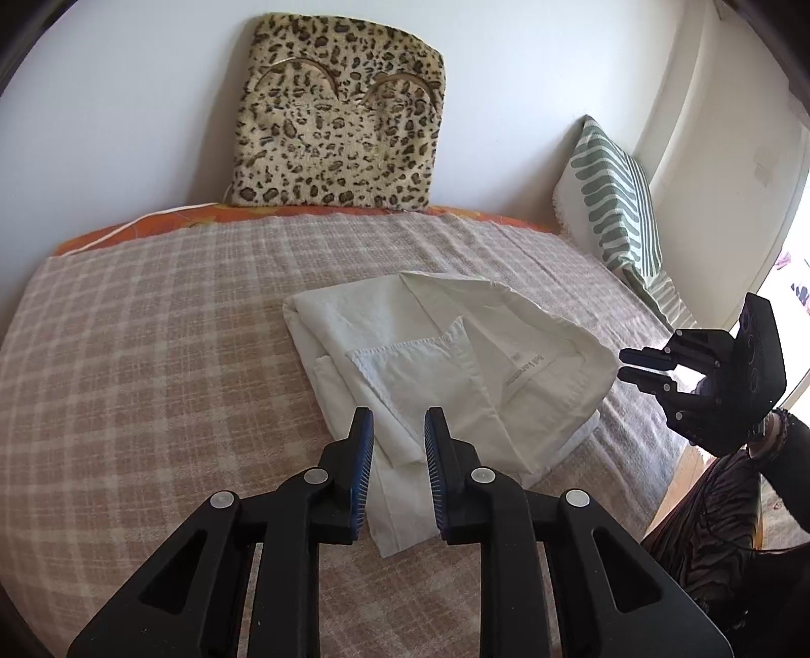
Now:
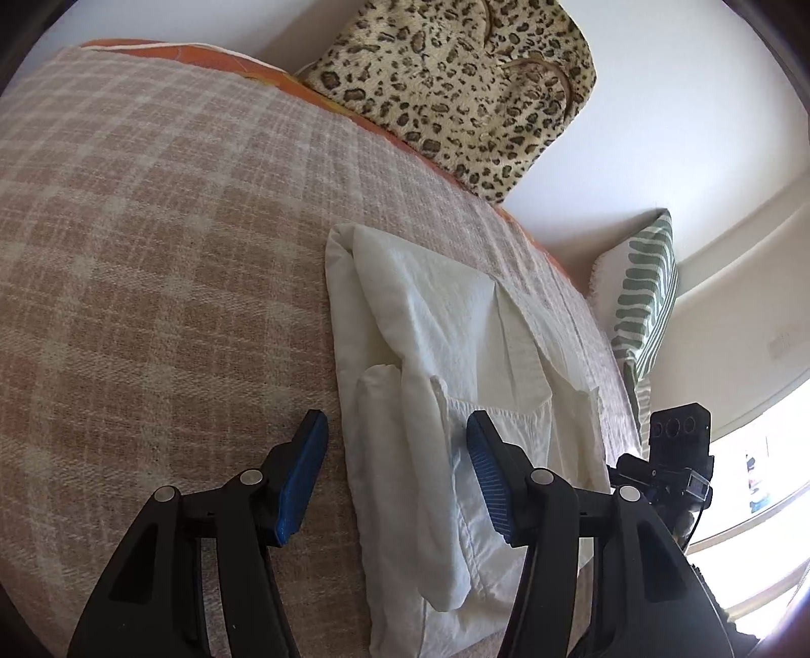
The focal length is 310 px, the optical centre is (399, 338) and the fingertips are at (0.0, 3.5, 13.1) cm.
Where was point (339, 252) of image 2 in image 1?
[290, 314]
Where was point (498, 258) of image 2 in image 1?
[430, 253]
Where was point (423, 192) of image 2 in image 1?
[348, 239]
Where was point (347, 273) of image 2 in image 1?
[298, 323]
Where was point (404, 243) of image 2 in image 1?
[326, 290]
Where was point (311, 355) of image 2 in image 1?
[293, 375]
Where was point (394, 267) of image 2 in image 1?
[318, 310]
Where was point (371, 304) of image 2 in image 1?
[316, 335]
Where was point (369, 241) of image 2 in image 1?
[301, 301]
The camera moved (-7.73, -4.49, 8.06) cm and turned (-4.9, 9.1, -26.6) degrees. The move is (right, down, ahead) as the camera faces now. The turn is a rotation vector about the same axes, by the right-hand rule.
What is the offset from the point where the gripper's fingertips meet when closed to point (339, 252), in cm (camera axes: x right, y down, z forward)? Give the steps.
Match in image 1: (290, 314)
Lens distortion: small
With the camera's turn undone = (290, 314) rotated by (4.9, -9.1, 26.6) degrees = (262, 223)
Parallax in x = 262 - 339 = -77 px
Pixels from centre = 262 - 399 = -137 px
Depth = (focal length * move right - pixels from centre * move ahead) / parallax = (310 * (-7.73) - (-137) * 8.06) / (-77) = (-2396.3 - (-1104.22)) / (-77) = -1292.08 / (-77) = 16.8 cm
Right of the camera: about -3.4 cm
Down from the camera: about -4.8 cm
From the fingertips = (right, down, depth) - fingertips = (-3.4, -4.8, 16.8) - (0.0, 3.5, 13.1) = (-3.4, -8.3, 3.7) cm
Would the fingertips close on that exact spot? no
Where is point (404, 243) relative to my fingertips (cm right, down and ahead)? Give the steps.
Match in image 1: (326, 290)
Lens distortion: small
With the camera's turn undone = (326, 290) rotated by (4.9, -9.1, 26.6) degrees = (309, 219)
Parallax in x = 309 - 404 = -95 px
Pixels from centre = 309 - 399 = -90 px
Depth = (focal length * move right - pixels from centre * move ahead) / parallax = (310 * (-7.73) - (-90) * 8.06) / (-95) = (-2396.3 - (-725.4)) / (-95) = -1670.9 / (-95) = 17.6 cm
Right of the camera: about 0.3 cm
Down from the camera: about -5.6 cm
From the fingertips = (right, down, depth) - fingertips = (0.3, -5.6, 17.6) - (0.0, 3.5, 13.1) = (0.3, -9.1, 4.5) cm
Would the fingertips close on that exact spot? no
